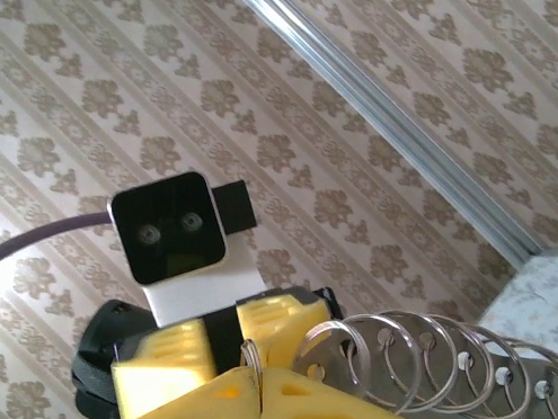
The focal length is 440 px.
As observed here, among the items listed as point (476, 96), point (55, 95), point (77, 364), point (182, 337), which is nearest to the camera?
point (182, 337)

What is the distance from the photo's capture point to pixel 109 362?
235mm

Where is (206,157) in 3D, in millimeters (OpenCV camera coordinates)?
(-122, -88, 743)

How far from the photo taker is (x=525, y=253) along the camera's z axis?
2.538 ft

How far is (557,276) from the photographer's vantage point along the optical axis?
648 millimetres

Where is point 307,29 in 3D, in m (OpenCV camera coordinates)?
(0.047, -0.305, 0.758)

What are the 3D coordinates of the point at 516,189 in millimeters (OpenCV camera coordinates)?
(370, -30, 704)

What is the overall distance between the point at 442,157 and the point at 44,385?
0.754 meters

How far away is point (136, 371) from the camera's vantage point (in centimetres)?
11.0

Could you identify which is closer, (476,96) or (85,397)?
(85,397)

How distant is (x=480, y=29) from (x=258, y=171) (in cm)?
38.0

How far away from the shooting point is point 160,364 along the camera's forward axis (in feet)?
0.357

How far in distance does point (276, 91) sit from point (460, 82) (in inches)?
11.71

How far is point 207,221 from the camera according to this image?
0.188 m

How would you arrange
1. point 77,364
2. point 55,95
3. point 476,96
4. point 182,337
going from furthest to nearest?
point 55,95
point 476,96
point 77,364
point 182,337

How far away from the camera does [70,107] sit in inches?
28.21

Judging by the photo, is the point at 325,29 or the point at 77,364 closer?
the point at 77,364

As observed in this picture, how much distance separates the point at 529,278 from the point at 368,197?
0.911 feet

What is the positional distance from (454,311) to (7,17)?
0.910m

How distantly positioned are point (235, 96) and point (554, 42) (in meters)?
0.462

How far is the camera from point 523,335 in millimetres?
603

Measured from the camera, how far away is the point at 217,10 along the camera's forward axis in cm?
77.2

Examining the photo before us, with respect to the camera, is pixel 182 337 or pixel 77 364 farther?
pixel 77 364
